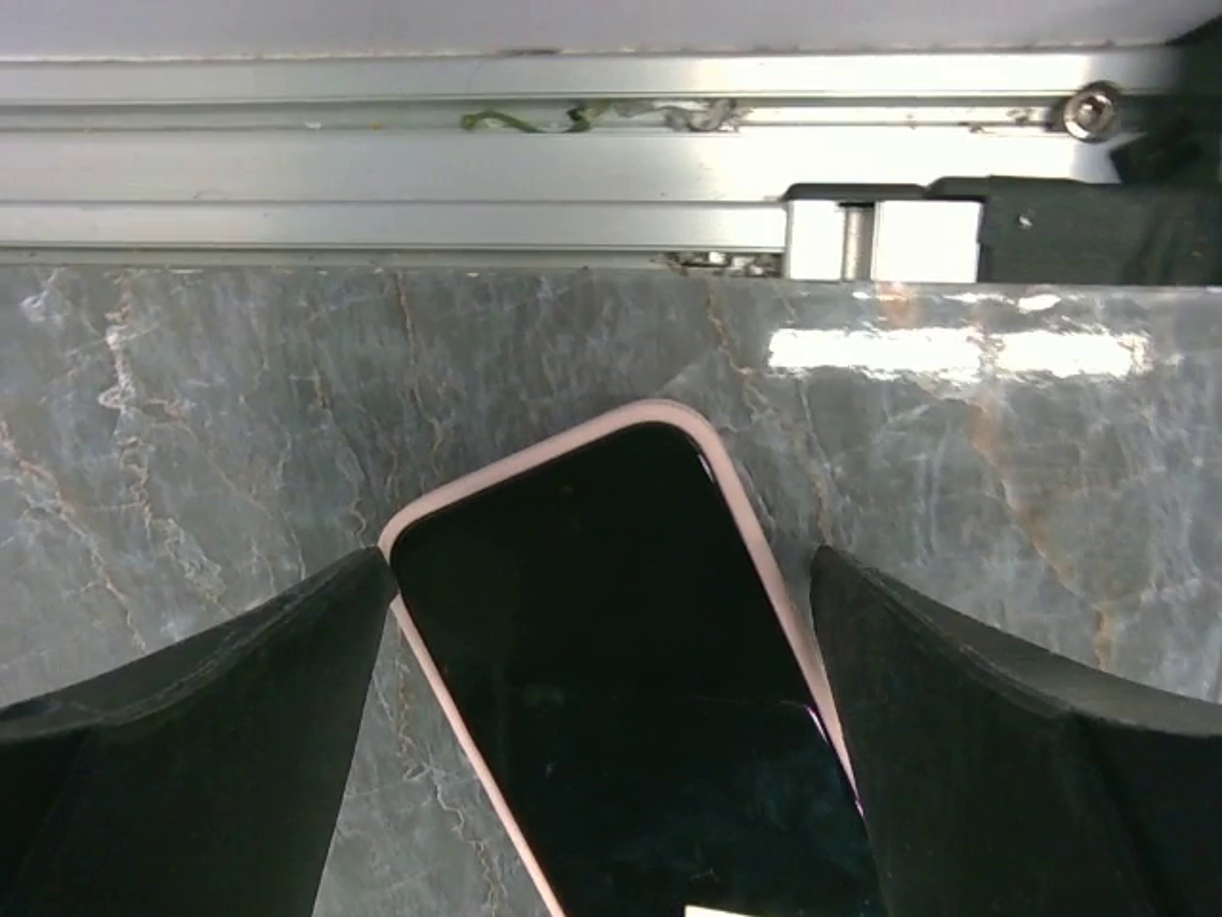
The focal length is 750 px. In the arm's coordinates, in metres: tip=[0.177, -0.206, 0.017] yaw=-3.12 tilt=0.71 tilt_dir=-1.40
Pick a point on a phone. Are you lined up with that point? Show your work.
Phone: pixel (611, 648)
Where the gripper would land if lowered straight down: (598, 564)
Error right in the picture: about 0.003 m
Error up in the picture: about -0.017 m
Picture right, in the arm's axes = (cos(yaw), sin(yaw)) = (cos(-3.12), sin(-3.12)) = (-1.000, -0.022)
Picture up, in the arm's axes = (-sin(yaw), cos(yaw)) = (0.022, -1.000)
Move = error right * picture right + error up * picture up = 0.003 * (-1.000, -0.022) + (-0.017) * (0.022, -1.000) = (-0.003, 0.017) m
Target = tip + move = (0.177, -0.206) + (-0.003, 0.017) = (0.174, -0.189) m
Distance to move = sqrt((-0.003)^2 + 0.017^2) = 0.017 m
Lined up (within 0.02 m)? 0.017 < 0.02, so yes
